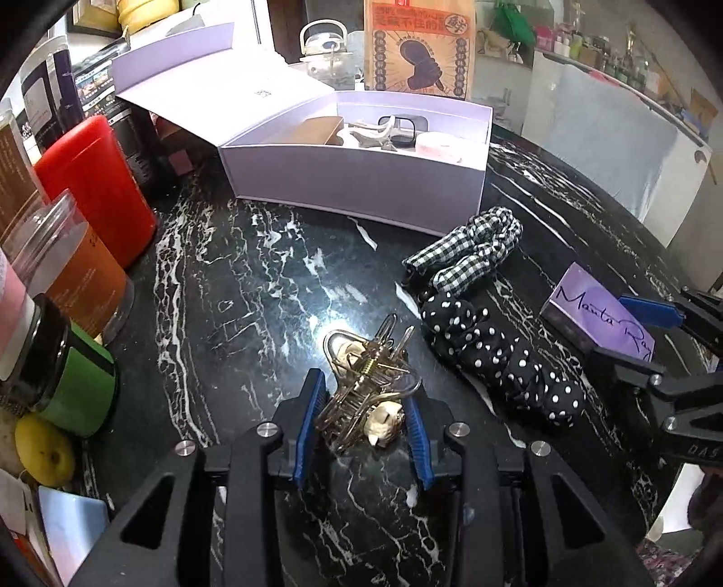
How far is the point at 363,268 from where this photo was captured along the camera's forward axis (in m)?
0.17

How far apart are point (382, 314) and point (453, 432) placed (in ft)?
0.28

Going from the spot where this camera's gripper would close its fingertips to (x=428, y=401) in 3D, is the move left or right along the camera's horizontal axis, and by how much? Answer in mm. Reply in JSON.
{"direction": "right", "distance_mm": 25}

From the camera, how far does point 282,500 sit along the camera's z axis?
0.319 feet

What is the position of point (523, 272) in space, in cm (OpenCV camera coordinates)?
(11.1, -2.3, 16.4)

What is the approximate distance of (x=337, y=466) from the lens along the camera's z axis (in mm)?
107

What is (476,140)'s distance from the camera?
288 mm

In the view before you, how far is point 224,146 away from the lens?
194mm

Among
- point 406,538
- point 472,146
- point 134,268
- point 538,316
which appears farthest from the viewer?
point 472,146

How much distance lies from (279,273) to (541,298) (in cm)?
17.2

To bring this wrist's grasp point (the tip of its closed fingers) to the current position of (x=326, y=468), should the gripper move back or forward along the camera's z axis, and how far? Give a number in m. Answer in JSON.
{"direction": "back", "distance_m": 0.024}

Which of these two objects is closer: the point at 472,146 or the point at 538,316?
the point at 538,316

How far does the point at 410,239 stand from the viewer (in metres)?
0.19

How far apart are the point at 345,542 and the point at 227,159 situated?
28.3 centimetres

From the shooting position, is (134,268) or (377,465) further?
(134,268)

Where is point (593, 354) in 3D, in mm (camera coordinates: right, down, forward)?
(127, 27, 110)

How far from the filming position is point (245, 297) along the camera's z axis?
16.5 centimetres

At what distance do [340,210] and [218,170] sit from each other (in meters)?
0.21

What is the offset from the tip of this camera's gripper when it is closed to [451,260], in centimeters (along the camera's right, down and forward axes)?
(5.2, -6.0, 2.0)

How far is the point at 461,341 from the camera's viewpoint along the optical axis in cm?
11.6

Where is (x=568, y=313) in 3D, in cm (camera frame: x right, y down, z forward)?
(11.8, 0.4, 12.5)

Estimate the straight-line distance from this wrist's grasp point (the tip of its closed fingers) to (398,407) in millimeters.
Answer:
30

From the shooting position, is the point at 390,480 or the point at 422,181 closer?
the point at 390,480

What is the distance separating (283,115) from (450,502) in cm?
35.4

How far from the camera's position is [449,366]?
0.13 m

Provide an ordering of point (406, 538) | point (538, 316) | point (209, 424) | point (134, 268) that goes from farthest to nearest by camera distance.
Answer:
point (134, 268), point (538, 316), point (209, 424), point (406, 538)

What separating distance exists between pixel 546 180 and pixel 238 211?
13.16 inches
